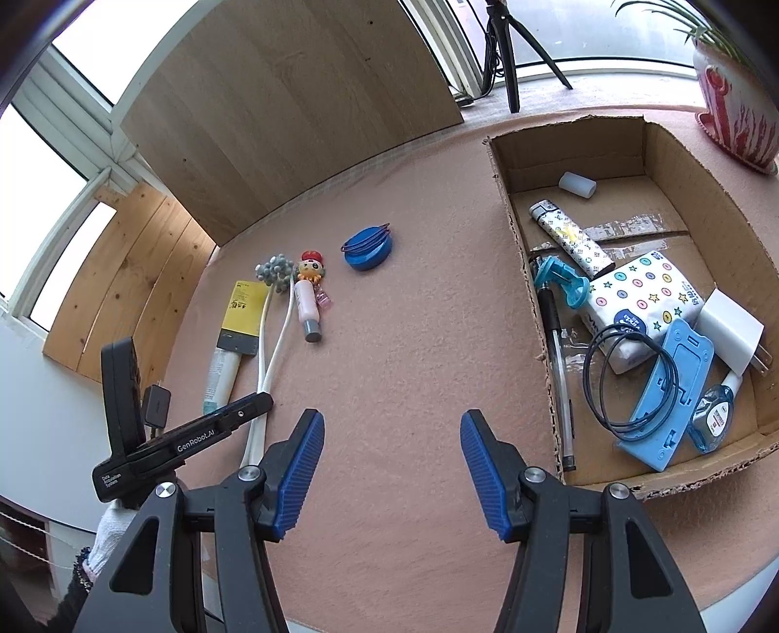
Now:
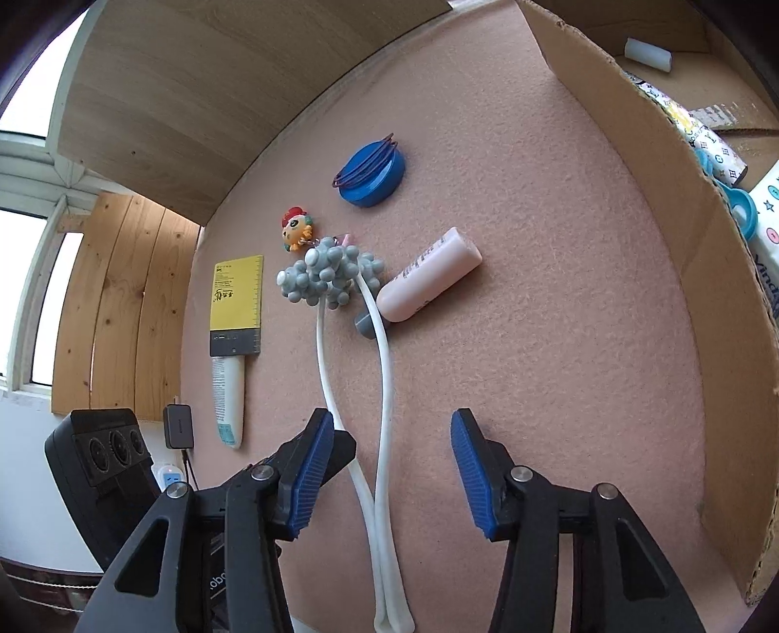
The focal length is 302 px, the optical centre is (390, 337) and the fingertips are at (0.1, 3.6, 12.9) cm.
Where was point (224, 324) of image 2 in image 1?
[233, 327]
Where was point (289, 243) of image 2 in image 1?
[307, 277]
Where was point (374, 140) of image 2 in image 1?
[376, 225]
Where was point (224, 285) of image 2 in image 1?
[240, 298]
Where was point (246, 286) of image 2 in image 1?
[256, 304]
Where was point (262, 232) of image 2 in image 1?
[276, 267]
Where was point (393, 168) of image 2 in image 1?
[383, 248]
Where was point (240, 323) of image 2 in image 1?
[246, 329]
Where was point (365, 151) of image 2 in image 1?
[368, 231]
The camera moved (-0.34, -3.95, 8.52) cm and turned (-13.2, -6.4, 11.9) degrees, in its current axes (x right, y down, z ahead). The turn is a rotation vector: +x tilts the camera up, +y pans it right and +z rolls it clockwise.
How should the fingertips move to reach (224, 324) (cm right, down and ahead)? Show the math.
In image 1: (233, 327)
Lens distortion: large, but it mostly cancels out here
Without the rotation = (233, 327) rotated by (13.2, 6.4, -11.9) degrees = (265, 287)
Parallax in x = 265 - 224 = 41 px
Pixels from centre = 265 - 390 = -125 px
Depth = (focal length · move right - pixels from centre · move ahead) / parallax = (302 · (-0.34) - (-125) · 8.52) / 41 = (-102.68 - (-1065)) / 41 = 962.32 / 41 = 23.5 cm
Right of the camera ≈ -14.5 cm
Down from the camera ≈ -1.1 cm
From the fingertips = (right, down, depth) - fingertips = (-14.5, -1.1, 23.5) - (0.1, 3.6, 12.9) = (-14.6, -4.7, 10.6) cm
Would closing now pinch that exact spot? no
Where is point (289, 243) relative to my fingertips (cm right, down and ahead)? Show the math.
In image 1: (307, 277)
Lens distortion: too large to triangulate
Depth by eye ≈ 21.2 cm
Right of the camera ≈ -7.7 cm
Down from the camera ≈ -7.1 cm
From the fingertips = (right, down, depth) - fingertips = (-7.7, -7.1, 21.2) - (0.1, 3.6, 12.9) = (-7.8, -10.7, 8.3) cm
Would closing now pinch that exact spot? no
